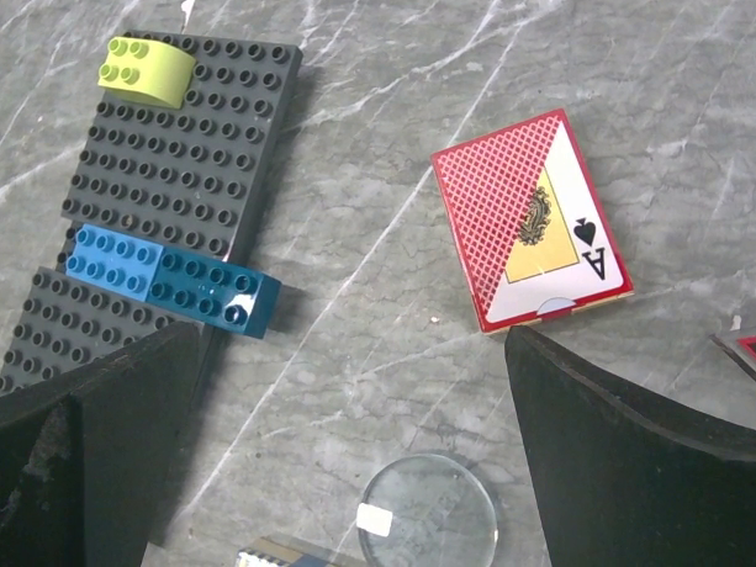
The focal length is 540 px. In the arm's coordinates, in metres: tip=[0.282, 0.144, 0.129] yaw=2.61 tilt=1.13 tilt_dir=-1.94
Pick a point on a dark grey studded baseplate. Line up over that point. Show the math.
Dark grey studded baseplate: at (169, 179)
Going straight down, the gripper lands at: (438, 361)
Error right in the image ≈ -0.146 m
Error up in the image ≈ 0.104 m
Image right, in the arm's axes = (cos(yaw), sin(yaw)) = (cos(2.61), sin(2.61)) = (-0.862, 0.507)
Image up, in the arm's axes = (-sin(yaw), cos(yaw)) = (-0.507, -0.862)
Move = error right · image right + error up · image up = -0.146 · (-0.862, 0.507) + 0.104 · (-0.507, -0.862) = (0.073, -0.164) m
Target = tip + move = (0.282, 0.144) + (0.073, -0.164) = (0.355, -0.020) m
Length of the move = √(0.073² + (-0.164)²) = 0.180 m
Already lined up (within 0.02 m)? 0.180 ≥ 0.02, so no
